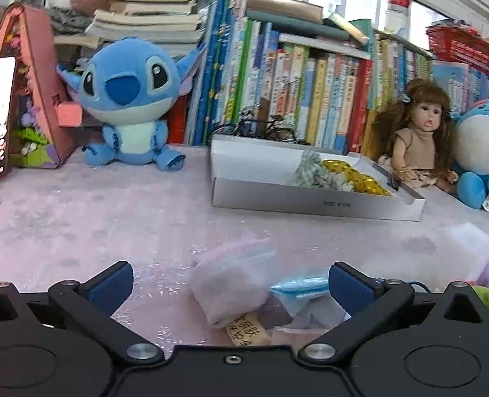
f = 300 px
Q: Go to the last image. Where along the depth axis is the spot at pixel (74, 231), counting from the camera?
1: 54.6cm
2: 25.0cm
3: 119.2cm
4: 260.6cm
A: 2
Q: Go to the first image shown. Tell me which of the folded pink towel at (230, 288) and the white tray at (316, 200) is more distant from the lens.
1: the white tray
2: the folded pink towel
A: 1
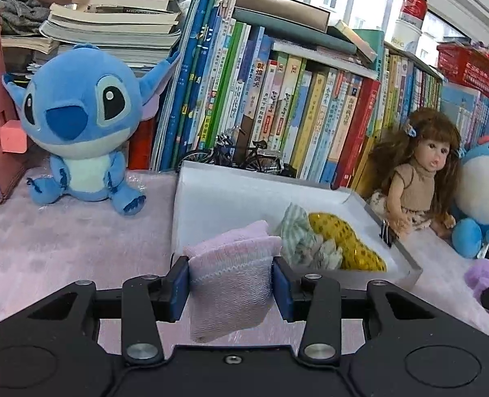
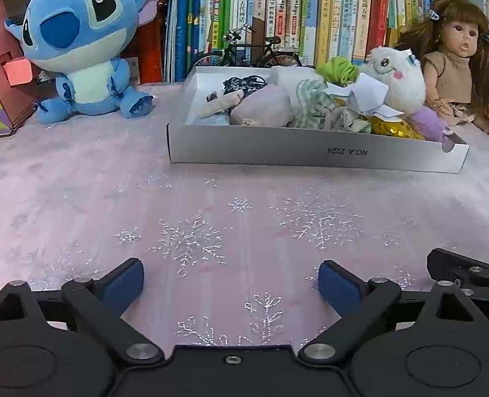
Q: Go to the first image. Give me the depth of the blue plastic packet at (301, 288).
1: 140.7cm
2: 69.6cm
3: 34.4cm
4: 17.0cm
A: 4
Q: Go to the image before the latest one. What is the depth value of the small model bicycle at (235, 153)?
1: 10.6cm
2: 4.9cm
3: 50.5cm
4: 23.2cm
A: 3
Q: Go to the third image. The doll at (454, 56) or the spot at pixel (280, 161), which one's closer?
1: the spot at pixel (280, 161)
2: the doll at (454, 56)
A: 1
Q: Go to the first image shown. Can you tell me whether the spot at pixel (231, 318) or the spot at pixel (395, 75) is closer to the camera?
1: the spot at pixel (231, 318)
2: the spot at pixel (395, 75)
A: 1
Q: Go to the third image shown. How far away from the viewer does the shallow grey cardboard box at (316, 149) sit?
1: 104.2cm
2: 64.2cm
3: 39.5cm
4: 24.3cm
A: 4
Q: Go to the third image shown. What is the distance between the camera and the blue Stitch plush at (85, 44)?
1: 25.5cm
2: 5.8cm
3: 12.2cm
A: 1
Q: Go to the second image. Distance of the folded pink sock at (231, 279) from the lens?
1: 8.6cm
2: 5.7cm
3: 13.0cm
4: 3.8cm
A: 3
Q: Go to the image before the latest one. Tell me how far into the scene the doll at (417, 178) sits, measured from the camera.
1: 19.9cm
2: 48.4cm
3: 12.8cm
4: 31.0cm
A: 2
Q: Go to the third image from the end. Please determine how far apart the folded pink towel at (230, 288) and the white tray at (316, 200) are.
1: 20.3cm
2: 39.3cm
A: 1
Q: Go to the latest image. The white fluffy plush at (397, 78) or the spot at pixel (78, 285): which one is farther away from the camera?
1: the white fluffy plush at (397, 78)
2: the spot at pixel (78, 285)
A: 1
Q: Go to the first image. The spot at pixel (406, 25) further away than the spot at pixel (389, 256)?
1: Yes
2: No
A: 1
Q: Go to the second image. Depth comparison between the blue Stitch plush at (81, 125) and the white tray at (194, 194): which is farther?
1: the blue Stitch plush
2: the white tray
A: 2
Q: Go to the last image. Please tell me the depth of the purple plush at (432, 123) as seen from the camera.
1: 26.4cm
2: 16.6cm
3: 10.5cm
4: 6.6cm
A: 1
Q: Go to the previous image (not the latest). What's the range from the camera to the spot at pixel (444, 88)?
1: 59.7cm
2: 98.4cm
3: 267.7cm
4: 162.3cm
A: 1
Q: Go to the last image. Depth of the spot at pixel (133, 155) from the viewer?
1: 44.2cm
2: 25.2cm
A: 2
